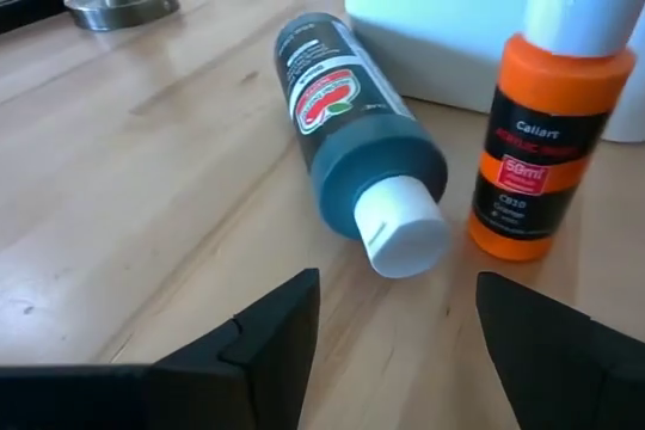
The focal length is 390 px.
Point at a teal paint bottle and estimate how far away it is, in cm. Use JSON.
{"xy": [375, 161], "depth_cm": 12.4}
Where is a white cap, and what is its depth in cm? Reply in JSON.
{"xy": [399, 219], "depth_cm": 11.2}
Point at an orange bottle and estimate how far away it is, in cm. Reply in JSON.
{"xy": [566, 67], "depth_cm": 9.7}
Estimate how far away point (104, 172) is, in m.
0.193
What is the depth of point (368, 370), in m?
0.119
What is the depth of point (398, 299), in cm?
13.8
